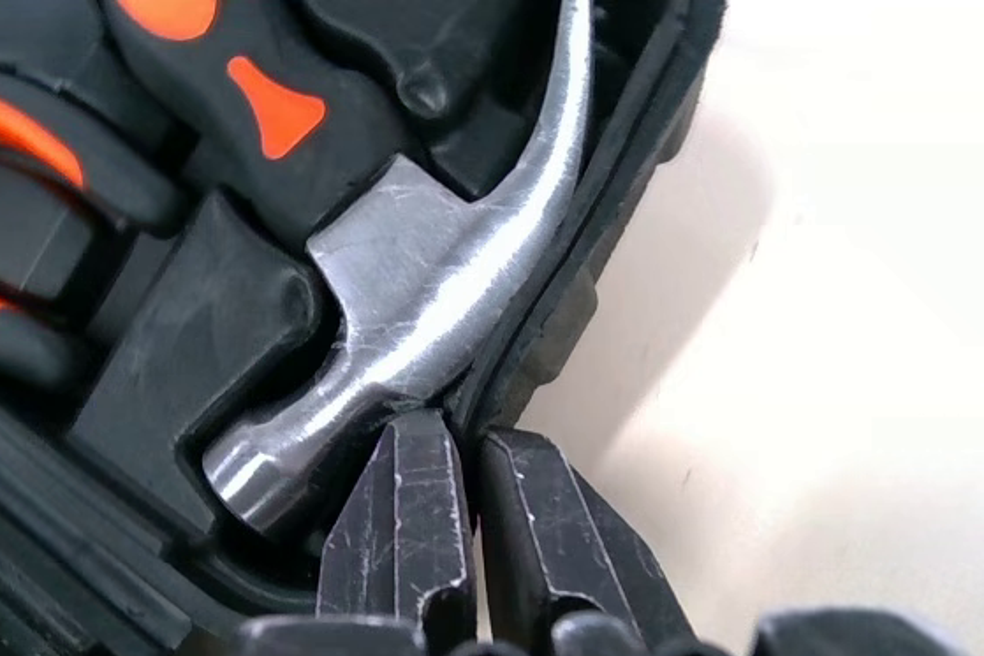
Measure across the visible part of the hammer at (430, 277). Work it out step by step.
Real span: about 3.0 cm
Edge pixels: (357, 200), (487, 337)
Span in the image = sqrt((487 - 357)^2 + (337 - 200)^2) = 189 px
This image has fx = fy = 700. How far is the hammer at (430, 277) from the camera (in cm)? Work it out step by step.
Depth = focal length * real span / span in the image = 700 * 3.0 / 189 = 11.1 cm
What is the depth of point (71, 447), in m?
0.121
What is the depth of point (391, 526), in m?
0.072
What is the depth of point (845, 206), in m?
0.148
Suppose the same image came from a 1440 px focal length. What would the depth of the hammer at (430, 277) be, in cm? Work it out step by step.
Depth = focal length * real span / span in the image = 1440 * 3.0 / 189 = 22.9 cm
